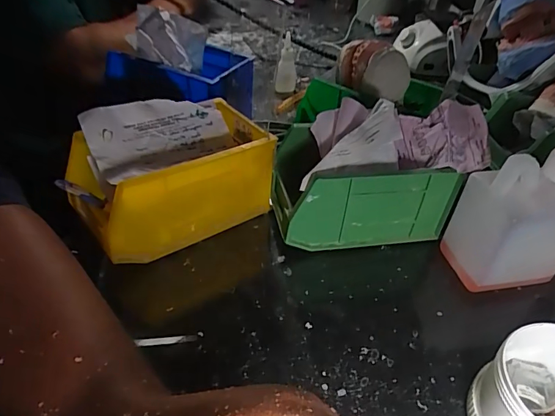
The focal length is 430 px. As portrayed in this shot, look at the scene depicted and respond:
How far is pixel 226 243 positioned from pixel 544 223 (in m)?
0.28

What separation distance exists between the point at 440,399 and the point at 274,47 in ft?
2.28

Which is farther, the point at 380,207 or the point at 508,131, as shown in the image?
the point at 508,131

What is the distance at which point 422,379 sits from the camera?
310 millimetres

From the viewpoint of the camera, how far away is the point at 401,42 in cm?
78.2

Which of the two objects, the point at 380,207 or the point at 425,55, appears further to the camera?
the point at 425,55

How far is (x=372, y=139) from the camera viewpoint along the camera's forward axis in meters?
0.36

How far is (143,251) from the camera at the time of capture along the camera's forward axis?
0.38 metres

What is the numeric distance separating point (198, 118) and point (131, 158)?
79 millimetres

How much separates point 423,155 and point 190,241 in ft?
0.79

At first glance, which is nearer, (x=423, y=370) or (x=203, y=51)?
(x=423, y=370)

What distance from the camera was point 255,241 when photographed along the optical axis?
423mm

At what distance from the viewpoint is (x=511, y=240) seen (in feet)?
1.12

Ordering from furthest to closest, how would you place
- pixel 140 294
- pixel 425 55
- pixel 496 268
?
pixel 425 55
pixel 140 294
pixel 496 268

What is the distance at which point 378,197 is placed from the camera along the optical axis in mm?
393

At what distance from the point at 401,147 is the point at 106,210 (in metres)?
0.29

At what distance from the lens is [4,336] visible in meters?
0.23

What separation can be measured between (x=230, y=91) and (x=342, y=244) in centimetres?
21.5

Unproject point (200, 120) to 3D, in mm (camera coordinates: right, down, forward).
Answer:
(-75, -86, 440)

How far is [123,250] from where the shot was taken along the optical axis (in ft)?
1.22

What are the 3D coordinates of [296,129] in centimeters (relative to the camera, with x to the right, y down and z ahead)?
(1.9, -7.7, 43.0)

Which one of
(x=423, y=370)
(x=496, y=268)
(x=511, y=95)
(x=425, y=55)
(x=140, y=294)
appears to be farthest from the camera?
(x=425, y=55)

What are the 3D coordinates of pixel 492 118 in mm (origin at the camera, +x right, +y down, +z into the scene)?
(274, -113, 542)
